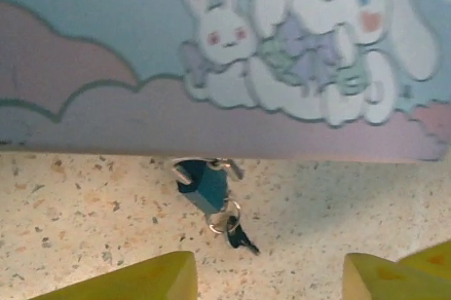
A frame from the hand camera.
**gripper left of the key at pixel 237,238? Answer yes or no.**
No

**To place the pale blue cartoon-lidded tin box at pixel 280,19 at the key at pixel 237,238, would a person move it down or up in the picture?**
Down

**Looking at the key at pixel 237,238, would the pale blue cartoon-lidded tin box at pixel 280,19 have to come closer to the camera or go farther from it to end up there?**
Farther

